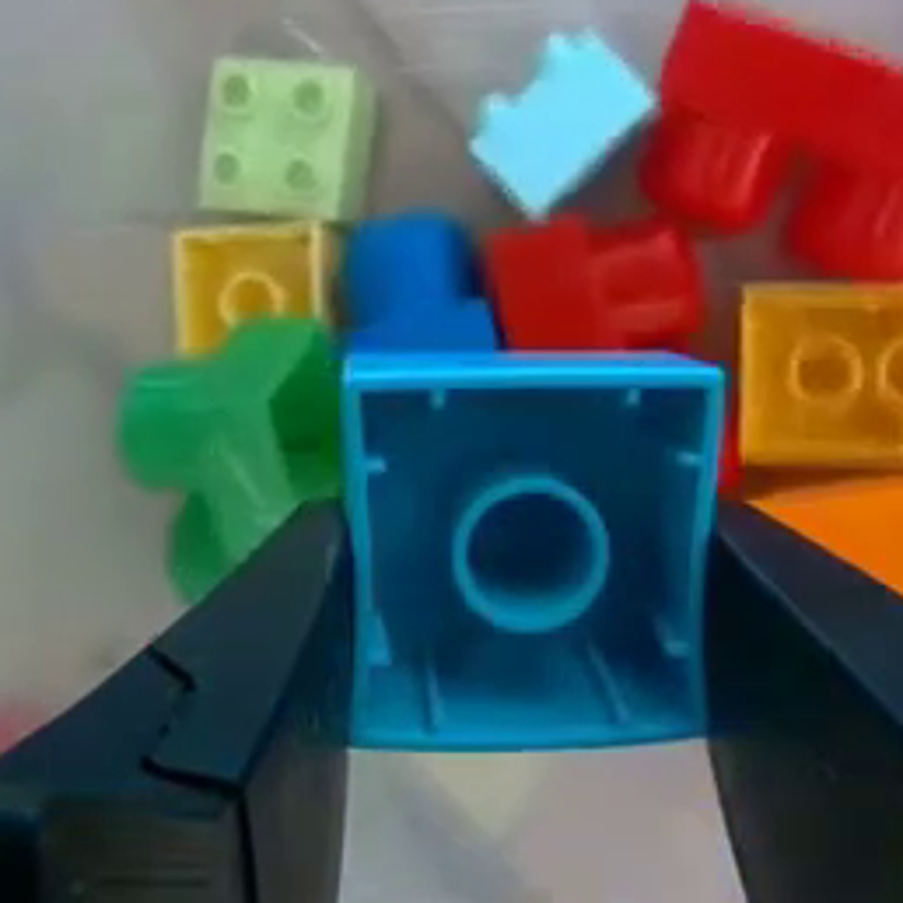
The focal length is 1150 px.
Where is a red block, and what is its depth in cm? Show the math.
Position in the image: (596, 285)
Endpoints: (488, 283), (701, 283)
Span in pixels = 701 - 488 = 213 px
Actual span ≈ 4.0 cm
Depth = focal length * actual span / span in pixels = 1150 * 4.0 / 213 = 21.6 cm
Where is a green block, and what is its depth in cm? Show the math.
Position in the image: (285, 152)
Endpoints: (281, 216), (293, 66)
Span in pixels = sqrt((293 - 281)^2 + (216 - 66)^2) = 150 px
Actual span ≈ 3.1 cm
Depth = focal length * actual span / span in pixels = 1150 * 3.1 / 150 = 23.8 cm
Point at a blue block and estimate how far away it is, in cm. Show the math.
Position in the image: (526, 460)
Endpoints: (533, 358), (533, 747)
Span in pixels = 747 - 358 = 389 px
Actual span ≈ 3.3 cm
Depth = focal length * actual span / span in pixels = 1150 * 3.3 / 389 = 9.8 cm
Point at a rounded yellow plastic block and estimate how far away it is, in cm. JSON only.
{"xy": [901, 376], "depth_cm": 21.1}
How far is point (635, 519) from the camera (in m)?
0.098
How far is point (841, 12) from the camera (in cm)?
24.0
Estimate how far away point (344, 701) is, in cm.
8.9
